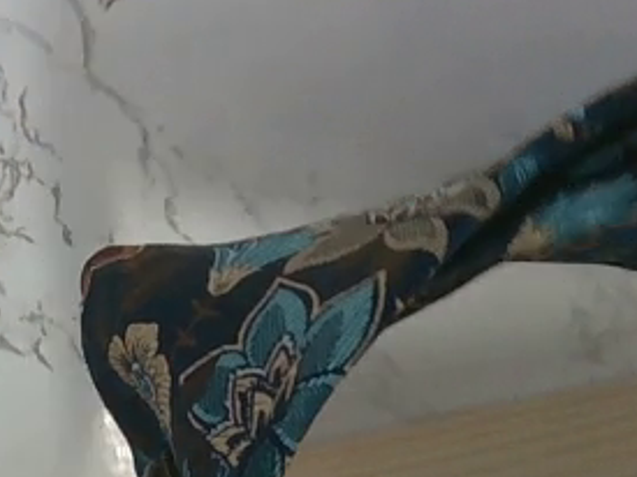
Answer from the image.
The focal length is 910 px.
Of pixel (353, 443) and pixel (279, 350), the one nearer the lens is pixel (279, 350).
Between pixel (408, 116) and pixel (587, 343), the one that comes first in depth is pixel (408, 116).
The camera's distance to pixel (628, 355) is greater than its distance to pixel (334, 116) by 1.9 inches.
